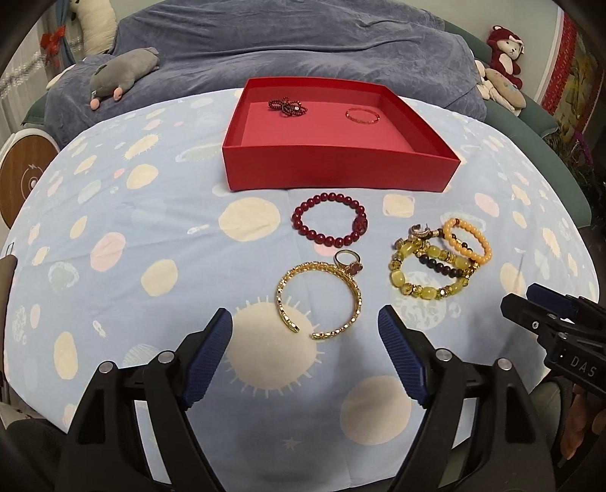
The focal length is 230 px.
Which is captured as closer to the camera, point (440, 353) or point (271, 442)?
point (440, 353)

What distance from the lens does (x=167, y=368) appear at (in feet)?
0.21

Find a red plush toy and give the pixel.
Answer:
(506, 53)

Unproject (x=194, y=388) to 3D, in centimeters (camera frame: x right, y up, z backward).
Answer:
(-3.9, -5.1, -6.5)

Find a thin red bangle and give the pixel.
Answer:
(363, 115)

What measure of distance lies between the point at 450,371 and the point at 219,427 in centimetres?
13.4

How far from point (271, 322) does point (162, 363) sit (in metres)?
0.09

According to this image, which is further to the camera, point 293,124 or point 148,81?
point 148,81

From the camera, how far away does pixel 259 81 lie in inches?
12.23

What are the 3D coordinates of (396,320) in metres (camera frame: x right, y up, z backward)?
(0.044, -0.035, -0.099)

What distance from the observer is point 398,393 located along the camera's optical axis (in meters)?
0.12

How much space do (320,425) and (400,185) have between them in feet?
0.75

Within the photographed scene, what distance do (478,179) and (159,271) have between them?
41.5 cm

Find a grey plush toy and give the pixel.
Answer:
(121, 74)

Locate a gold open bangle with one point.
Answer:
[320, 299]

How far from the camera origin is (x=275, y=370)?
13.2 cm

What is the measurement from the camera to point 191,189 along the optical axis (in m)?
0.21

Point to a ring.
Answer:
(347, 261)

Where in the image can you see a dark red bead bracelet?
(330, 220)

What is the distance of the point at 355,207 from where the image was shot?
21.0cm

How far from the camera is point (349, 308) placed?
0.16 meters

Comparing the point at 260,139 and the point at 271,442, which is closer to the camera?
the point at 271,442

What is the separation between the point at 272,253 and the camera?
0.18 meters
